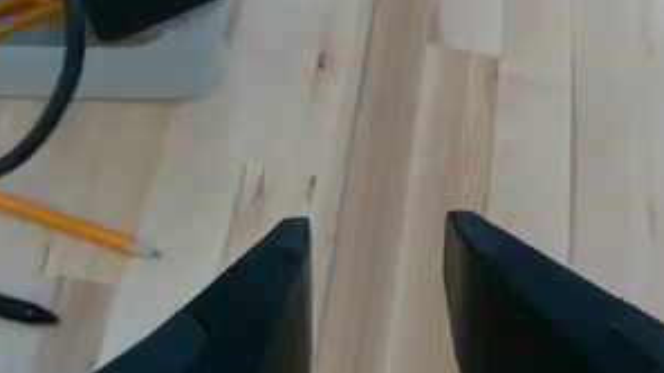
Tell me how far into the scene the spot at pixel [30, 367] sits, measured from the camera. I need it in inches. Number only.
13.1

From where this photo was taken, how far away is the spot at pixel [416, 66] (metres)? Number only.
0.419

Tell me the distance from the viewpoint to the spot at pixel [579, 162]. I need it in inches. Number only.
16.0

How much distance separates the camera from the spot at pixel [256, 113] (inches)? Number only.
15.6

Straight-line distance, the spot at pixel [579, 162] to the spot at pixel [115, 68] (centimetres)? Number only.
25.3

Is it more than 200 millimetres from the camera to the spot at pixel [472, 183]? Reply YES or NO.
YES

